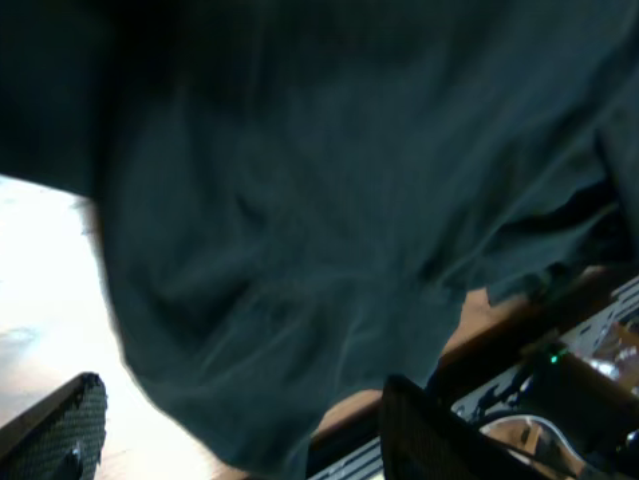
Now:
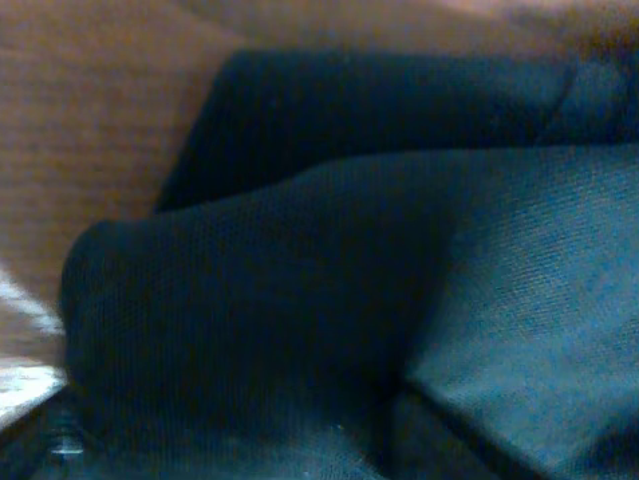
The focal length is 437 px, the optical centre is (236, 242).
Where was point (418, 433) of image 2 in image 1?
on the gripper
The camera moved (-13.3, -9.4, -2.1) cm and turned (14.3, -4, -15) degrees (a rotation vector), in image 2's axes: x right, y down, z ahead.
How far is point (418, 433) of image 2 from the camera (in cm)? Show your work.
In image 1: it moves with the camera, so can't triangulate
Depth by eye ~ 7.2 cm
